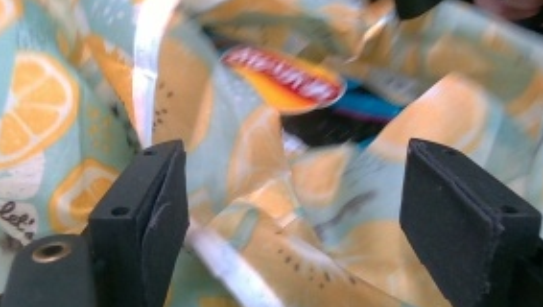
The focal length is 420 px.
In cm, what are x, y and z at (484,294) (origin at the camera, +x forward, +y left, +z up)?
(7.4, -3.7, -2.4)

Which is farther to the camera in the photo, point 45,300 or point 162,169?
point 162,169

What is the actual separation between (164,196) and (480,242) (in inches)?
2.32

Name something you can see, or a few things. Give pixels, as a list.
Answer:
- white hem strip (252, 290)

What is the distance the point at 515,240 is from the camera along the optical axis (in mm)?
71

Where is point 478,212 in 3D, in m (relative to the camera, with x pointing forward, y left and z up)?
(0.075, -0.036, -0.010)

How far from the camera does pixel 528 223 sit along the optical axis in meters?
0.070

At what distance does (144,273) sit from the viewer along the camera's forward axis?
0.233 feet

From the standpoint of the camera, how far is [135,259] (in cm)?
6.9

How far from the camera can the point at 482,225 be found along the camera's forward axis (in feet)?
0.240

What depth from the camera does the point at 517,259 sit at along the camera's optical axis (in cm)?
7.2

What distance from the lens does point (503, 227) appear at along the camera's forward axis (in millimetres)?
70

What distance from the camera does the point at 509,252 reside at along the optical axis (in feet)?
0.233

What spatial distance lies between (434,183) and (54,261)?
0.241 feet
